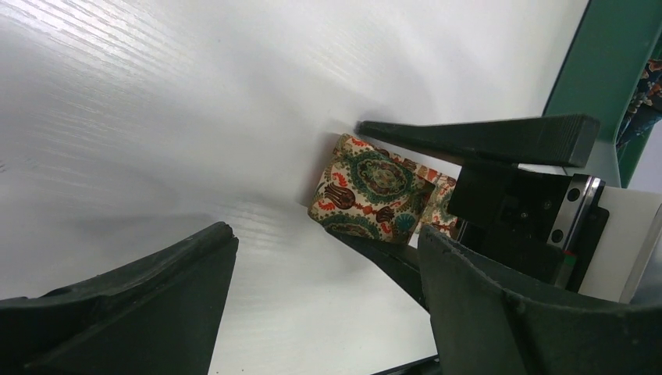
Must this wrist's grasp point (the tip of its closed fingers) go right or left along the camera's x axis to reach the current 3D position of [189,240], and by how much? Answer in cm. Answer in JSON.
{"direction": "left", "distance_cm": 4.6}

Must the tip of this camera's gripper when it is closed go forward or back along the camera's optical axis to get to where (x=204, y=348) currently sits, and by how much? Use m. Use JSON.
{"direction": "back", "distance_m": 0.033}

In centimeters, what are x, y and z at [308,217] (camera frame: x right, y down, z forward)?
(-1.7, 1.6, 21.2)

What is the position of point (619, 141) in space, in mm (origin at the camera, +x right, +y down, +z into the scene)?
(357, -64, 421)

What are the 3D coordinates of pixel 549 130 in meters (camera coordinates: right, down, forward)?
(0.095, -0.027, 0.149)

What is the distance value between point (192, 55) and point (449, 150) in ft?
0.44

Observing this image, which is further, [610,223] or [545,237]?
[545,237]

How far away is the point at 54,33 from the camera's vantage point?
0.363ft

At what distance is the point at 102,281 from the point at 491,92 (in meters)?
0.34

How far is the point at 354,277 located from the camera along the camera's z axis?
0.26 metres

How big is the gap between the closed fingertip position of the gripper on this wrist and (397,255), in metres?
0.06

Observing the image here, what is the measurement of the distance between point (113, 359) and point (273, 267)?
0.14 metres

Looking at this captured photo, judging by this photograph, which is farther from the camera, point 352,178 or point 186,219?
point 352,178

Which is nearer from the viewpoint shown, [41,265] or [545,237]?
[41,265]

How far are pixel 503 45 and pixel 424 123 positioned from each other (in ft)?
0.43

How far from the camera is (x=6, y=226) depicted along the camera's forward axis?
0.12 m

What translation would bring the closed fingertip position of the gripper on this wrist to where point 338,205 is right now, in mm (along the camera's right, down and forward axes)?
(6, -8, 46)

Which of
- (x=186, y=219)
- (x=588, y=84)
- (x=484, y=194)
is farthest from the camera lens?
(x=588, y=84)

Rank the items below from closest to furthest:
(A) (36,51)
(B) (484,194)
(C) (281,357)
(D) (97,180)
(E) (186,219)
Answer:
(A) (36,51)
(D) (97,180)
(E) (186,219)
(B) (484,194)
(C) (281,357)

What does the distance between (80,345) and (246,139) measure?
12.0cm

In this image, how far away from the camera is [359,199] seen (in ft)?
0.64

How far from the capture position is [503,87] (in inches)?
13.45

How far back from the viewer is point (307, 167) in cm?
20.0

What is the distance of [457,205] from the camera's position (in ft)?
0.66

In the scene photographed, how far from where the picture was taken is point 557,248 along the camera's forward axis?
0.15 m

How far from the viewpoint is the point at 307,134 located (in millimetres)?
194

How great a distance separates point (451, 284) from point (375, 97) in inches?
5.91
